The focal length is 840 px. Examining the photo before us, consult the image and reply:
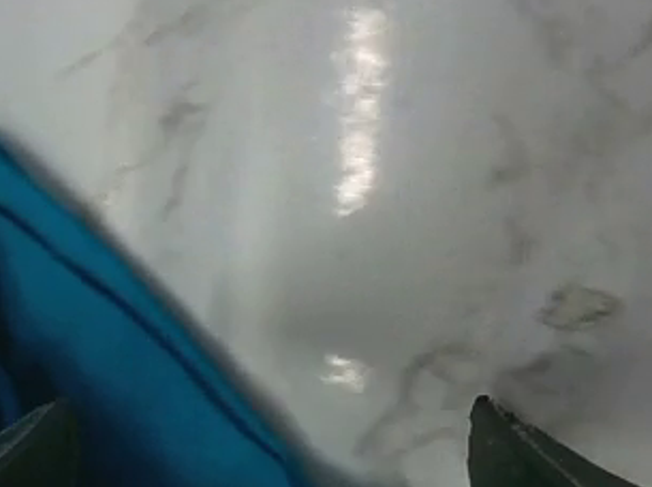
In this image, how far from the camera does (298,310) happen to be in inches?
6.32

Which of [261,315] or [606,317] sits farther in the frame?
[261,315]

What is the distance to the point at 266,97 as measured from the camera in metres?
0.15

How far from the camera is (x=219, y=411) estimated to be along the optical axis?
168 mm

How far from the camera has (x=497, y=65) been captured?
0.442ft

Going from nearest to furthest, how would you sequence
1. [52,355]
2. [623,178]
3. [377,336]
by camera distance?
[623,178], [377,336], [52,355]

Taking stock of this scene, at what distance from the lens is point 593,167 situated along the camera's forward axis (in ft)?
0.44

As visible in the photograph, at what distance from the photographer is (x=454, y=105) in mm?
139

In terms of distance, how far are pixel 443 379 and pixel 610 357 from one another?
29mm

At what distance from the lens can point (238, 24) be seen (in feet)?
0.49

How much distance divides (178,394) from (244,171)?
0.05m

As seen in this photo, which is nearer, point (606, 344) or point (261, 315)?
point (606, 344)

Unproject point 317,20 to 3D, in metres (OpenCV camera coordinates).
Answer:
(-0.002, -0.037, 0.144)

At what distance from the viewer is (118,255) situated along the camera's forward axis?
0.571 feet

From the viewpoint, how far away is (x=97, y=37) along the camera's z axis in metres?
0.16

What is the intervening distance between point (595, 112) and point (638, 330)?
0.04 meters

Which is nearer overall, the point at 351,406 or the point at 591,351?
the point at 591,351

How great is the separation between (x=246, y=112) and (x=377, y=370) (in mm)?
54

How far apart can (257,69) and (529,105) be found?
4.8 centimetres

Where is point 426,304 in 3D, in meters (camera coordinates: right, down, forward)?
(0.018, 0.011, 0.150)

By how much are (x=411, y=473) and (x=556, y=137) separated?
69mm

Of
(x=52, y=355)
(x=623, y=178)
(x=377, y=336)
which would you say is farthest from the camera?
(x=52, y=355)

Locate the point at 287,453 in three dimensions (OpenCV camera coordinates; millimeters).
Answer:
(-8, 43, 169)
